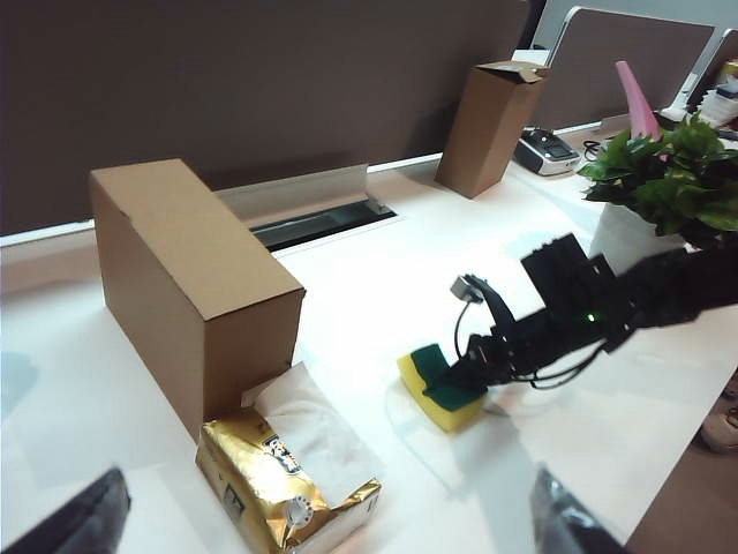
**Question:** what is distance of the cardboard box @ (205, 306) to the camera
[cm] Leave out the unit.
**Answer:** 39.9

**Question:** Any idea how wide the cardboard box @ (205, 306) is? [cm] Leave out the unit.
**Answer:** 25.5

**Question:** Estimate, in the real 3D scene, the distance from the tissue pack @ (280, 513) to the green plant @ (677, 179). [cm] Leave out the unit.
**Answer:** 74.3

